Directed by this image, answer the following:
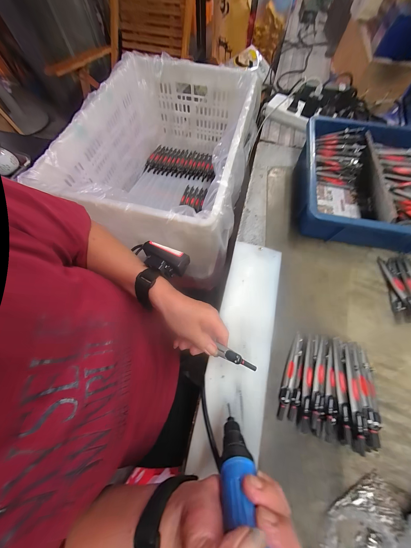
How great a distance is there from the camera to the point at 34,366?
14.7cm

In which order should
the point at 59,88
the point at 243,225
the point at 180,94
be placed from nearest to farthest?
1. the point at 243,225
2. the point at 180,94
3. the point at 59,88

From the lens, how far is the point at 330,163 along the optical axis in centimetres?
42.0

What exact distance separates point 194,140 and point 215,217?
0.524m

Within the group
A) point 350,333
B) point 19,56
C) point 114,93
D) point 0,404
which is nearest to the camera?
point 0,404

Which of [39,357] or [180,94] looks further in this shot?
[180,94]

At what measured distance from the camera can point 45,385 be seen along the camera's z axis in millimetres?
153

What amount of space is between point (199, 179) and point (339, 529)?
0.767 m

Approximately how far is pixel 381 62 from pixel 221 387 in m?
0.828

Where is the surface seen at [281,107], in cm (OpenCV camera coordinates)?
(20.4, -44.6, 48.7)

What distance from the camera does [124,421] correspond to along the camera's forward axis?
22.8 cm

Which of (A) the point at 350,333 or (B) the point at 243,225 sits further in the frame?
(B) the point at 243,225

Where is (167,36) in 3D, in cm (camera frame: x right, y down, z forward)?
(-20.8, -131.1, 100.3)

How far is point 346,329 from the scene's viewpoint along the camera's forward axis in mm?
316

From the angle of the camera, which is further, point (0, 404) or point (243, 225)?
point (243, 225)

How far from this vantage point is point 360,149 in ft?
1.319

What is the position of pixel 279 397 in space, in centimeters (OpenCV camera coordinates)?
(11.2, 18.6, 27.3)

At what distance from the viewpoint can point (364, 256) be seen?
1.213ft

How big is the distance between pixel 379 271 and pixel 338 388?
9.83 inches

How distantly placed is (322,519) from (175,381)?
263mm

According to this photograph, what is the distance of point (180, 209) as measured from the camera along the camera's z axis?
290 mm

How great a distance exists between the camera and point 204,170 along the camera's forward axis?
2.017ft

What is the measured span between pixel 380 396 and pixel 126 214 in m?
0.501
